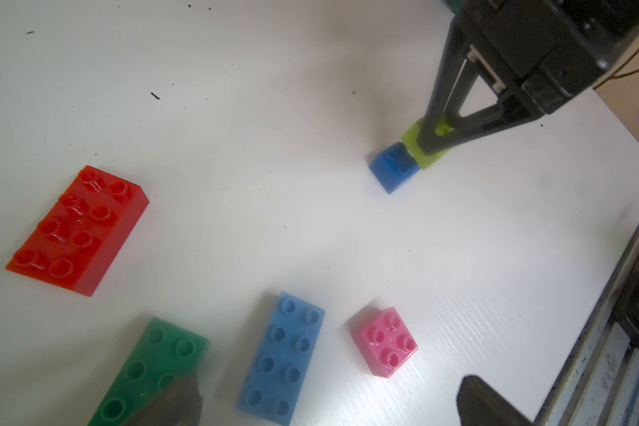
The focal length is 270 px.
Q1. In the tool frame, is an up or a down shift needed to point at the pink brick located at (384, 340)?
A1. Down.

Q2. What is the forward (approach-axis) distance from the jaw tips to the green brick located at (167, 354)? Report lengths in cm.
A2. 3.5 cm.

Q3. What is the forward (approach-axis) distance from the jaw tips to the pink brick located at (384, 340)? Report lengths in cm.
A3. 6.7 cm.

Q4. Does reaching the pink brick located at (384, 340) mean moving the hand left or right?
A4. Right.

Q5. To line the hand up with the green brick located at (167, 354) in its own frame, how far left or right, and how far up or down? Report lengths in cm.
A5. 8.3 cm to the left and 2.4 cm down.

